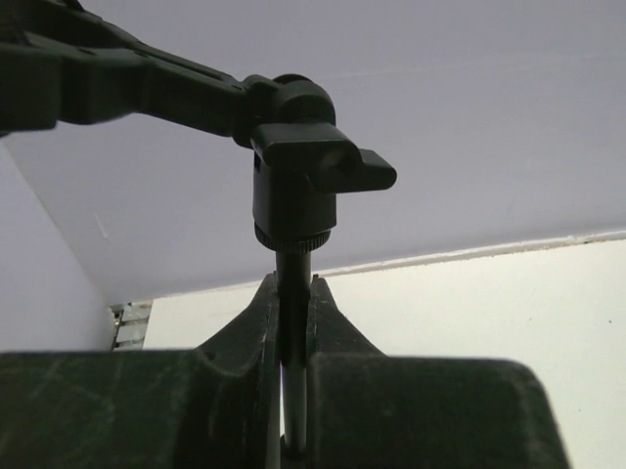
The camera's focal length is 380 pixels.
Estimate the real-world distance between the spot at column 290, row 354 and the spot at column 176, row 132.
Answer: 11 in.
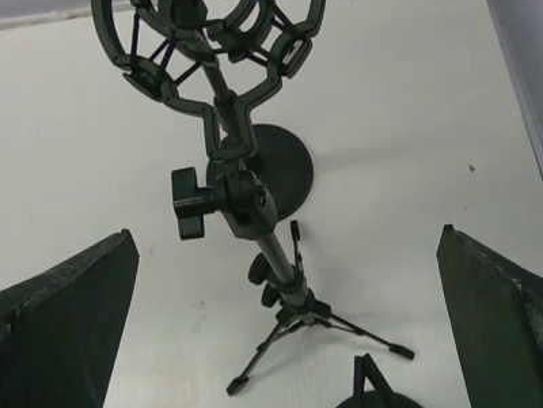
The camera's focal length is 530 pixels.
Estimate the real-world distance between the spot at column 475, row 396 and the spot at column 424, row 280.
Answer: 15 in.
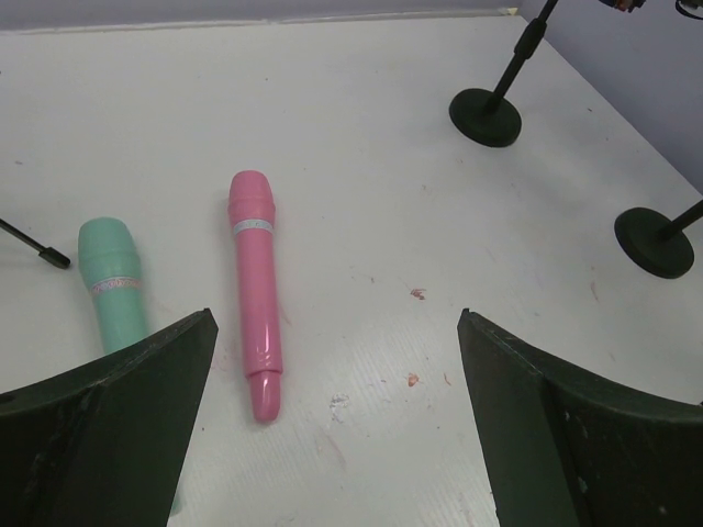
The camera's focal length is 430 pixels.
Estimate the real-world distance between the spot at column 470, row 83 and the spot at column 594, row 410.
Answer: 28 in.
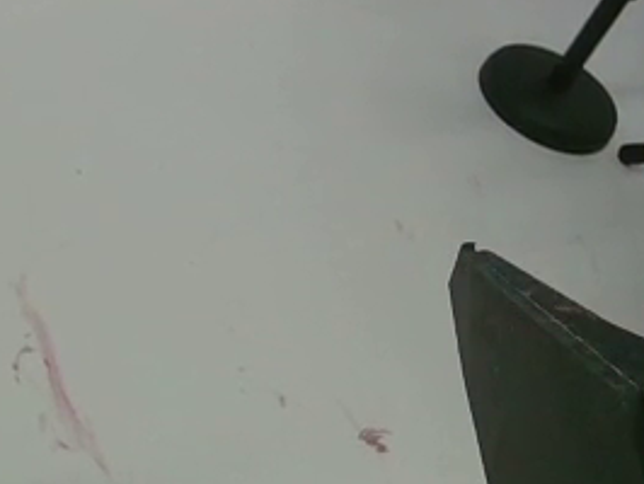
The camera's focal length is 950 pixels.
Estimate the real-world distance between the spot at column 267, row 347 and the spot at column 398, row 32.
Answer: 13 in.
